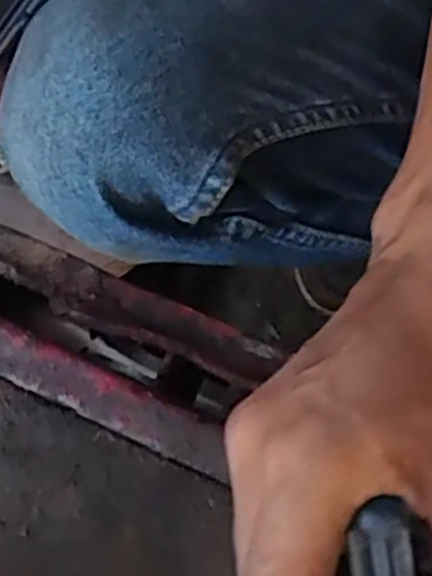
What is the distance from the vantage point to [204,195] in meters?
0.268

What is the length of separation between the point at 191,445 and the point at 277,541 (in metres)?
0.119

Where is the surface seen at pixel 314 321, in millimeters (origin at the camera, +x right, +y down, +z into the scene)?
(81, 25, 618)

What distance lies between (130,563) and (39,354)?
8.9 cm

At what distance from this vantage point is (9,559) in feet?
0.995

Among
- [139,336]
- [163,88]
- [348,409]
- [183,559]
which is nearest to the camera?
[348,409]

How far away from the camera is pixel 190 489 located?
0.306m

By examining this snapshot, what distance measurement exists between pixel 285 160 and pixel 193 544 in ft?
0.498

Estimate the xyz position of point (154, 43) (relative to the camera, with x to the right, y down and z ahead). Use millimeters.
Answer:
(-22, -87, 251)

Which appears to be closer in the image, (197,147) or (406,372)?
(406,372)

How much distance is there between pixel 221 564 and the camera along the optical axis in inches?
11.79

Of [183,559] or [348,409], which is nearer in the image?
[348,409]

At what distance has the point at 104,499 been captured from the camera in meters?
0.307

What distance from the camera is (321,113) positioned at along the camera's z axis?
283mm

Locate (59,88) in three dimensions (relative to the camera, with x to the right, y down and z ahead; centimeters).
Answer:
(-5.5, -7.1, 25.4)

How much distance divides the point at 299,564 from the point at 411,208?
4.84 inches

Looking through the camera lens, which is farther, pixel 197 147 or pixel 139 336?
pixel 139 336

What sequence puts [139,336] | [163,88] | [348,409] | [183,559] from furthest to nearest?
1. [139,336]
2. [183,559]
3. [163,88]
4. [348,409]

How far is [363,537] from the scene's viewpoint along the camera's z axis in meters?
0.200

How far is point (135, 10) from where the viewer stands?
256 millimetres

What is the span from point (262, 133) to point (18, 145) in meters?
0.093

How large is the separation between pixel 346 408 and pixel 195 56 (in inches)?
5.21

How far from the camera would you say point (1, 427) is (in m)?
0.317
